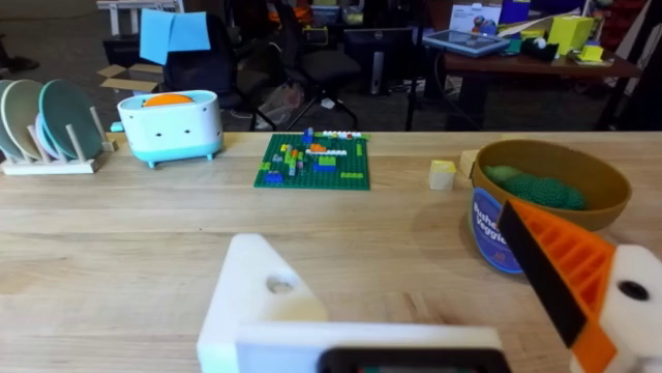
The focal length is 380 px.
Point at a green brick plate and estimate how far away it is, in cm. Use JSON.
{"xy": [313, 161], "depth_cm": 57.3}
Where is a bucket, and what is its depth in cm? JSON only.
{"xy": [611, 187], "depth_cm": 37.3}
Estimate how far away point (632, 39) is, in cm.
235.3
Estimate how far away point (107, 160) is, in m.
0.575
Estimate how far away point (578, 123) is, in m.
2.584
